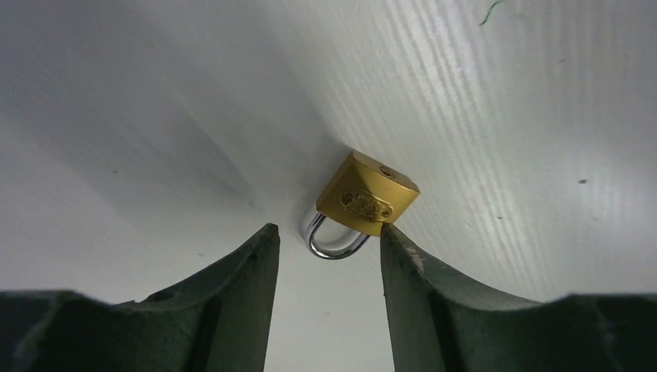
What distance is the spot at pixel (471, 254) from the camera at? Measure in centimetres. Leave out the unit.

19.6

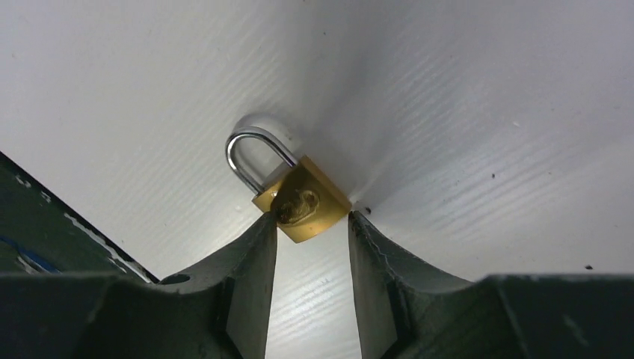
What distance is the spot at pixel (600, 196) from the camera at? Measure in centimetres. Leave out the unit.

12.2

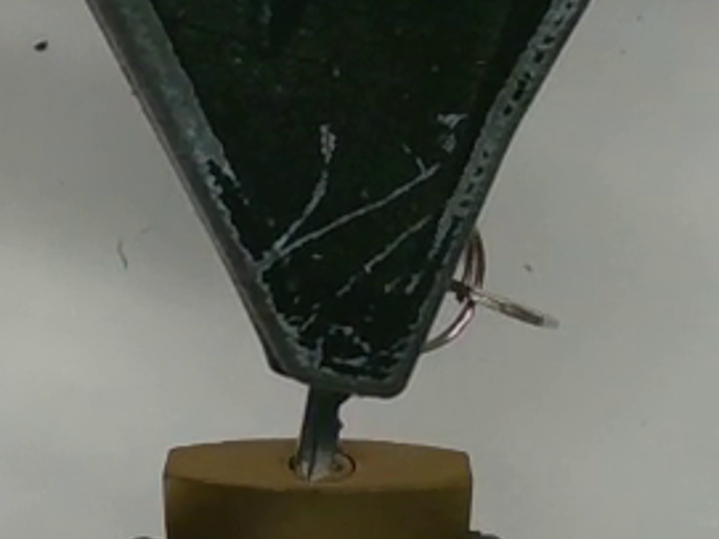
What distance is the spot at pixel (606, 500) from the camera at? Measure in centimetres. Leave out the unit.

32.6

